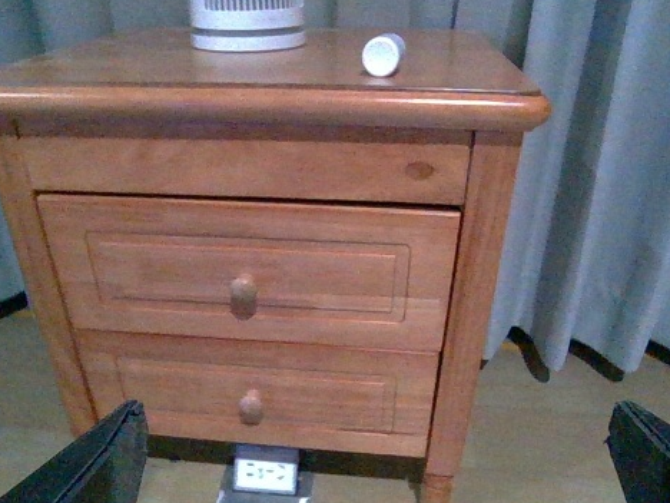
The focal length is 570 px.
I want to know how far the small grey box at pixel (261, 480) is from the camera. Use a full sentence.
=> Seen from the camera, the small grey box at pixel (261, 480) lies at a depth of 27.8 in.
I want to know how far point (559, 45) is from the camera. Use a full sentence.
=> Seen from the camera, point (559, 45) lies at a depth of 28.3 in.
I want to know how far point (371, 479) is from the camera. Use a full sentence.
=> Seen from the camera, point (371, 479) lies at a depth of 28.8 in.
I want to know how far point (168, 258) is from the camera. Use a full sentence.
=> Seen from the camera, point (168, 258) lies at a depth of 21.2 in.
